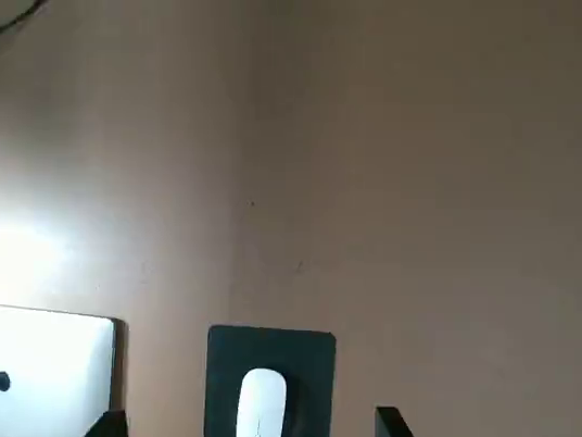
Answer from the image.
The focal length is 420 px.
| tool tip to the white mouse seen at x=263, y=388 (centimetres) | 38.5 |
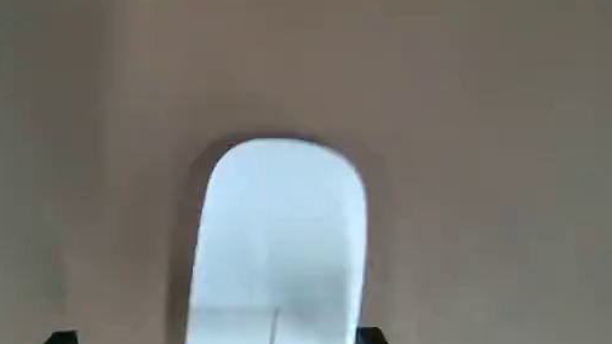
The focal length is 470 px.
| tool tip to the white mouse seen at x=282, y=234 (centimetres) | 3.9 |
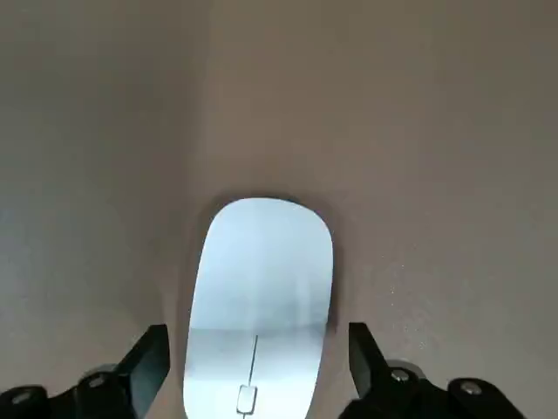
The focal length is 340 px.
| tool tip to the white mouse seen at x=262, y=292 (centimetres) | 2.1 |
